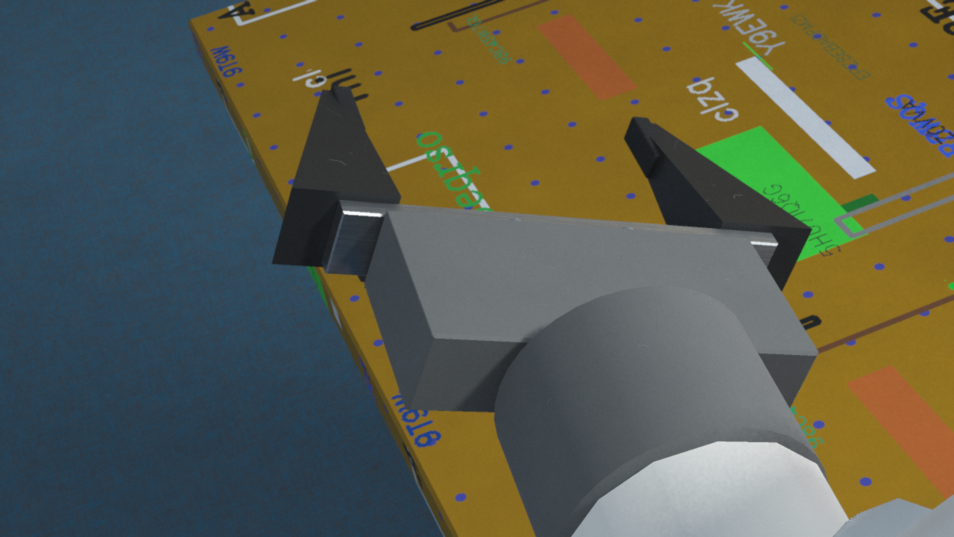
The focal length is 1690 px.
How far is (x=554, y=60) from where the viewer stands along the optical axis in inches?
43.07

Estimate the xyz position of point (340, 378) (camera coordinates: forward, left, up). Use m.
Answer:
(2.153, 0.173, -0.140)

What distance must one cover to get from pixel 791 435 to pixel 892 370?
1.542 feet

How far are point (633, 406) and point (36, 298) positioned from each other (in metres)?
2.112

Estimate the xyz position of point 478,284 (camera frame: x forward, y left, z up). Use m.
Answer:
(0.425, 0.000, -0.004)

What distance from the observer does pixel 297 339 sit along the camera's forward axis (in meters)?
2.225

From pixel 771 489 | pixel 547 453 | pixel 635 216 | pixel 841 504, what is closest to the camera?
pixel 771 489

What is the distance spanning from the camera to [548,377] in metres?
0.398

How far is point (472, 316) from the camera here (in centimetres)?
41.3

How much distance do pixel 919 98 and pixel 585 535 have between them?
689 millimetres

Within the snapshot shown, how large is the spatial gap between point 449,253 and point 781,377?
94 millimetres

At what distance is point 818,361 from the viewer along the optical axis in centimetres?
84.3

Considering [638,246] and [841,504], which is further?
[841,504]

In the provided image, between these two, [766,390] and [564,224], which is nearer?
[766,390]

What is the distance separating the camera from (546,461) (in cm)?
38.8

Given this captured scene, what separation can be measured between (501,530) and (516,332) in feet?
1.286

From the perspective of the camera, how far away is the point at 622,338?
0.393m

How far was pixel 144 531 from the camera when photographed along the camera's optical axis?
2.001 metres

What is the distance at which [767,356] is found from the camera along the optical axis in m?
0.439

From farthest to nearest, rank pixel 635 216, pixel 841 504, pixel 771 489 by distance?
pixel 635 216 → pixel 841 504 → pixel 771 489

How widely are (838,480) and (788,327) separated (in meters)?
0.352

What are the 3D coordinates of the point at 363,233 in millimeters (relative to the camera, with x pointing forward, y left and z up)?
(443, 30, 9)

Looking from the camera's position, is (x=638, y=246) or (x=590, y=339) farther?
(x=638, y=246)
